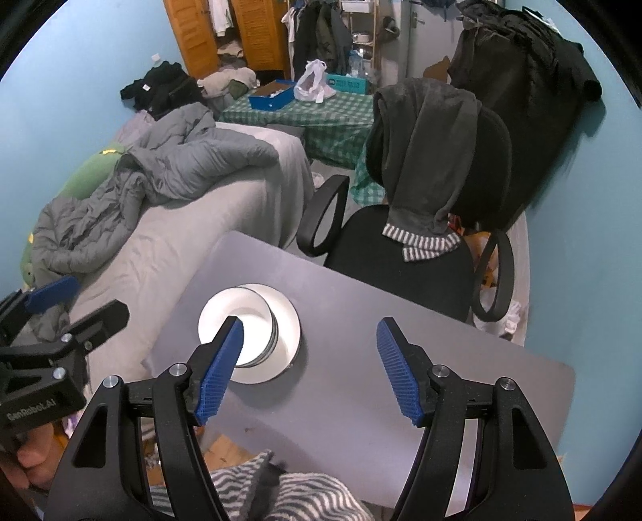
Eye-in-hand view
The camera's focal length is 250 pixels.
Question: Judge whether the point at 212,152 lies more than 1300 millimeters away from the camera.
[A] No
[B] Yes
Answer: A

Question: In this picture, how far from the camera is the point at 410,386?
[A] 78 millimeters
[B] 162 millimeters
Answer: A

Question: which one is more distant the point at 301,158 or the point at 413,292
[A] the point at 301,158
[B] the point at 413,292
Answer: A

